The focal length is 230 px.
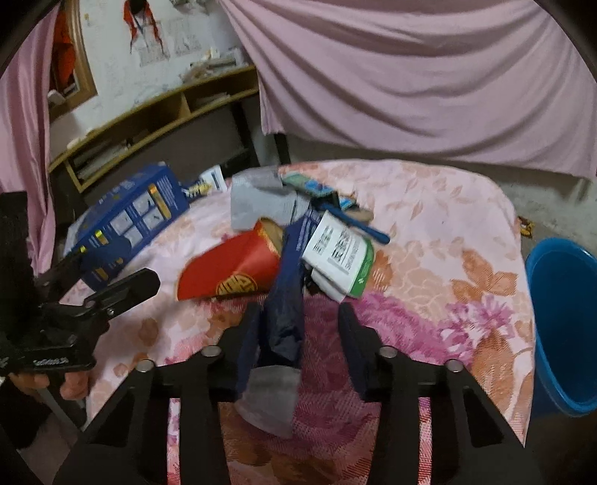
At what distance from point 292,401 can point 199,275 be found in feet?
0.309

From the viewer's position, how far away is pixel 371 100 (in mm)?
757

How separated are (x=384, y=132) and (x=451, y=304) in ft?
3.013

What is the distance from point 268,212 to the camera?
0.198 m

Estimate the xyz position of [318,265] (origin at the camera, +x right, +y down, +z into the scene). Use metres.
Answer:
(0.012, 0.009, 0.124)

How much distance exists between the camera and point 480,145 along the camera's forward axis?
61.9cm

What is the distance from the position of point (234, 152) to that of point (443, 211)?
140.9cm

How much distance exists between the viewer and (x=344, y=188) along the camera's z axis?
260 millimetres

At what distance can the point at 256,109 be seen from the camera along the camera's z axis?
1.166m

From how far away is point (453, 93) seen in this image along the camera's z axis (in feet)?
1.859

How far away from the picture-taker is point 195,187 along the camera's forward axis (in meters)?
0.295

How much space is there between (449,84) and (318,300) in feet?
3.151

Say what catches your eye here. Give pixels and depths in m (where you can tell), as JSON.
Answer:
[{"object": "blue tub", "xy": [563, 328]}, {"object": "long dark-blue wrapper", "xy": [287, 295], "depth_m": 0.107}]

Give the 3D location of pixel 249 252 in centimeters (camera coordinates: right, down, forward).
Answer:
(-2.7, 0.2, 13.3)

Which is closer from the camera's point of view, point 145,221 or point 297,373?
point 297,373

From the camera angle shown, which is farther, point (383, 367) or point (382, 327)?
point (382, 327)

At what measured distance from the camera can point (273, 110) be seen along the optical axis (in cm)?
101.3

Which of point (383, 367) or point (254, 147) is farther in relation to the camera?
point (254, 147)
